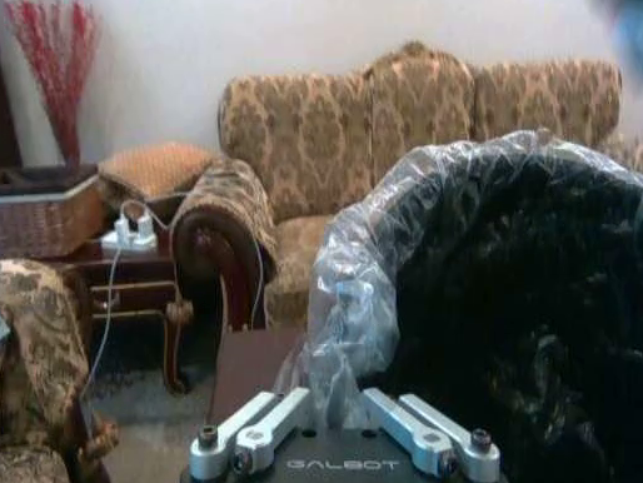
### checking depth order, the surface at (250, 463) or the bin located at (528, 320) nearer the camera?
The surface at (250, 463).

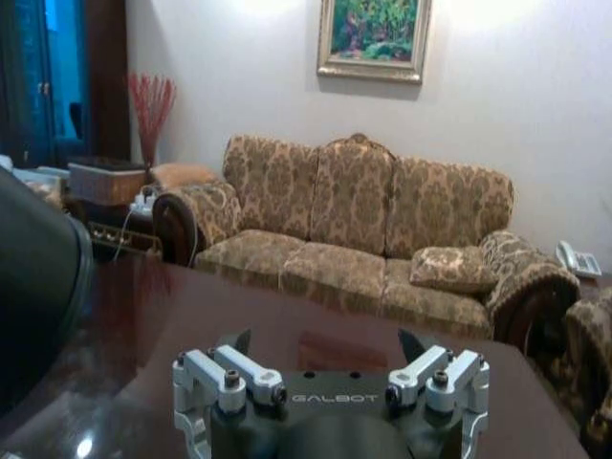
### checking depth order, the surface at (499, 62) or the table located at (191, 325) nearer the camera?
The table located at (191, 325).

